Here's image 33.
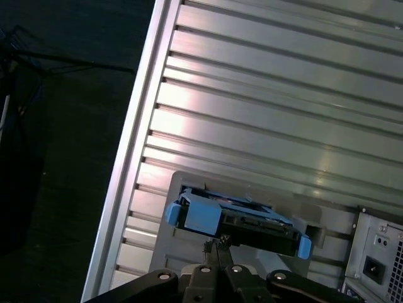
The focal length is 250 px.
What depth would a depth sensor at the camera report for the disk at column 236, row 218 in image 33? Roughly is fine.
roughly 20 cm

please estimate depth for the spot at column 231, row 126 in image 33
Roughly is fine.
roughly 36 cm

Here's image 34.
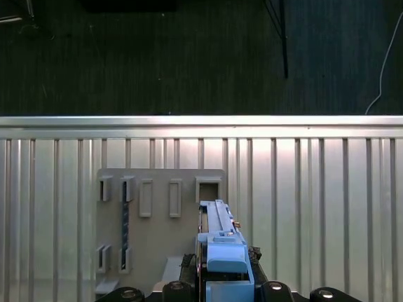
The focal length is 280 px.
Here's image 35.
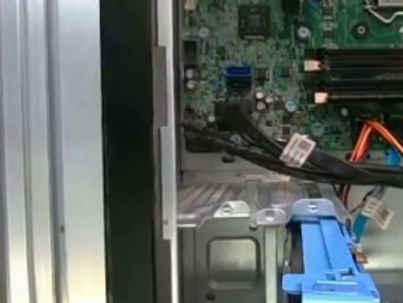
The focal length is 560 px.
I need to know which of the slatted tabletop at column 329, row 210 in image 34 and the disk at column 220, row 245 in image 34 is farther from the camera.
the slatted tabletop

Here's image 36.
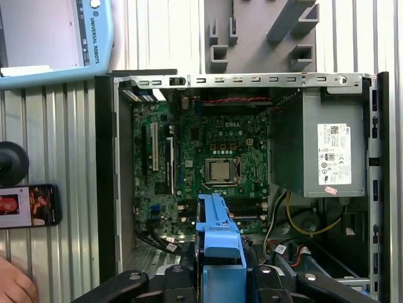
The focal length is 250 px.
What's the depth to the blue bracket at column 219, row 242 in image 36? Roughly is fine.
roughly 12 cm

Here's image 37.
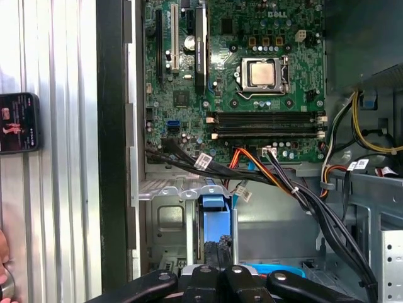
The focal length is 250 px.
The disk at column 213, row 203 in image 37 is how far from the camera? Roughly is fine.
roughly 19 cm

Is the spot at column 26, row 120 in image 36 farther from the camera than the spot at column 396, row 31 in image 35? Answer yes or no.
yes

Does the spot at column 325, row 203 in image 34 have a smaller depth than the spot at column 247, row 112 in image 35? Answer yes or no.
no

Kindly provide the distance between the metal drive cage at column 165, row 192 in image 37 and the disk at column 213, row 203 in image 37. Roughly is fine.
roughly 4 cm

